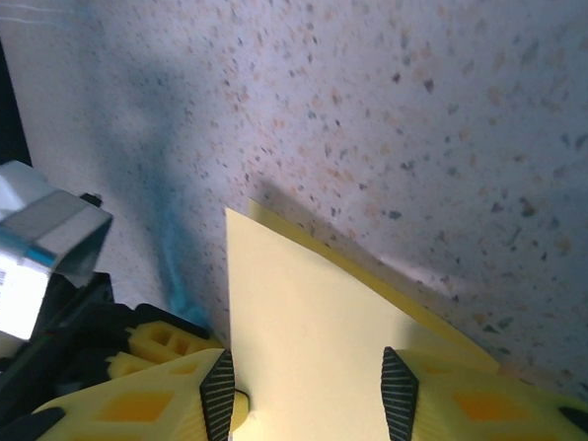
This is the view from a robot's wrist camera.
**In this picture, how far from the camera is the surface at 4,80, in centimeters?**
57.9 centimetres.

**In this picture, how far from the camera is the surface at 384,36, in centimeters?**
8.7 centimetres.

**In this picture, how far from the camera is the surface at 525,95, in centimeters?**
6.8 centimetres.

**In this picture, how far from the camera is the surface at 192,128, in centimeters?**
16.6 centimetres.

